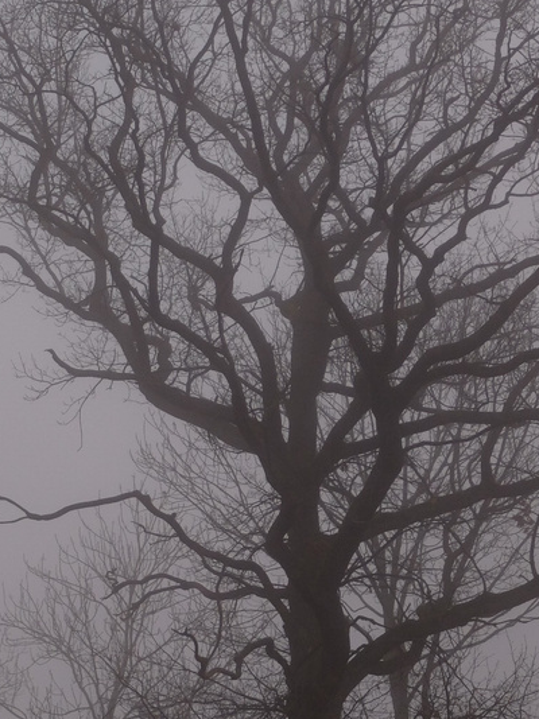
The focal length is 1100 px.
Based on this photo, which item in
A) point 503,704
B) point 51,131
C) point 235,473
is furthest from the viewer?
point 235,473

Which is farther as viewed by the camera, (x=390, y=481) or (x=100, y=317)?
(x=100, y=317)

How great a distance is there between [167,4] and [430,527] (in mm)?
5302

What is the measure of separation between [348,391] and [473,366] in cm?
231

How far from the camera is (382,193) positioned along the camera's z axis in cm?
787

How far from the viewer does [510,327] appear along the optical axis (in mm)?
9900

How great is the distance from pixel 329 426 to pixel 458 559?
336 centimetres

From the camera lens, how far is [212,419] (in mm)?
10012

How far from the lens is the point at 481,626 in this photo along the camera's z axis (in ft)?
33.1

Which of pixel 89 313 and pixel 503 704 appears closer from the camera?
pixel 503 704

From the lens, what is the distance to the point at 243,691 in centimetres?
894

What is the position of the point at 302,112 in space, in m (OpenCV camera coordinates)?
(0.24, -1.79, 7.80)

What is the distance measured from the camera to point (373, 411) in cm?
796

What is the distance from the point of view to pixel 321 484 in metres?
9.10

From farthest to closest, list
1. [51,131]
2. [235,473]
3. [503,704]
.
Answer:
[235,473] → [51,131] → [503,704]

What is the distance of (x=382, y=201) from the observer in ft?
25.8

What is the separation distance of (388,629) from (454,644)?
173 centimetres

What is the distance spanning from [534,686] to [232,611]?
106 inches

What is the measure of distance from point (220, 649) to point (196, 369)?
2.40 metres

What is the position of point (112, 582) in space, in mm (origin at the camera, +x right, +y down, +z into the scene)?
(-1199, 1695, 8767)

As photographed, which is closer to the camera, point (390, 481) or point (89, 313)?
point (390, 481)

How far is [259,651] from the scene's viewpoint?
10.6 meters

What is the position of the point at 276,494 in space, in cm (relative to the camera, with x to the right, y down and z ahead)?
(7, 119, 1000)
